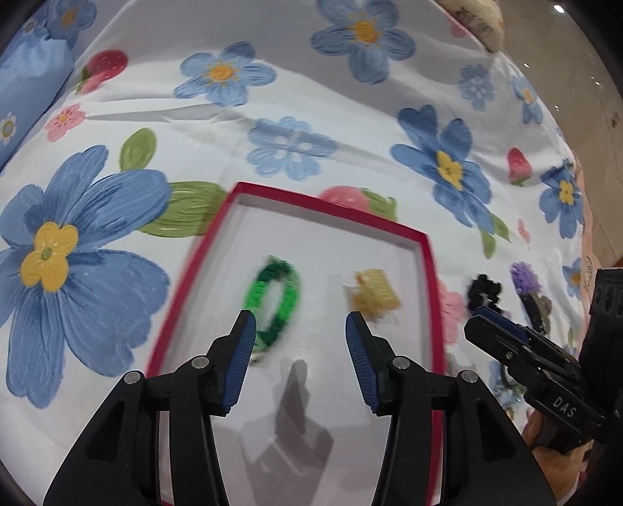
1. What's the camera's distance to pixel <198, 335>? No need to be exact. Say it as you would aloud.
One hundred sixty millimetres.
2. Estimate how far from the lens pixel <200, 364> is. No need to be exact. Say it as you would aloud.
Seventy-three millimetres.
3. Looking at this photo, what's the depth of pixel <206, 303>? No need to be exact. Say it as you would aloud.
One hundred seventy-four millimetres.
